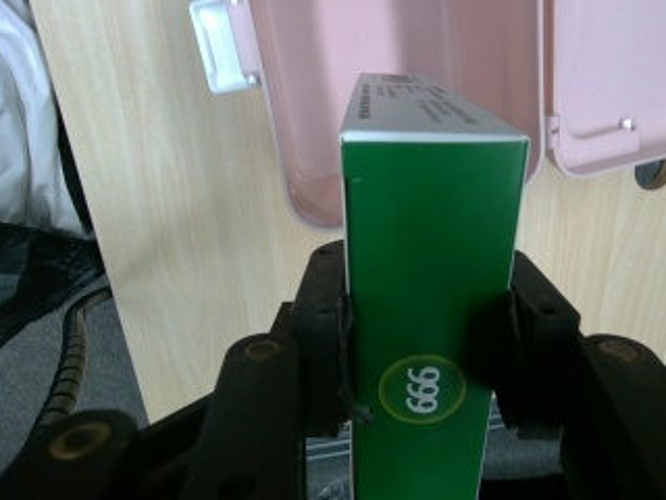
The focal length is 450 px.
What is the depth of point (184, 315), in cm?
40.2
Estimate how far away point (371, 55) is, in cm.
35.6
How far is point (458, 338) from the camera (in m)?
0.085
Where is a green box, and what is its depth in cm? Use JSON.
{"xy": [433, 155], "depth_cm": 7.1}
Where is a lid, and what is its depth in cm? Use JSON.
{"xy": [642, 69], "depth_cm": 32.4}
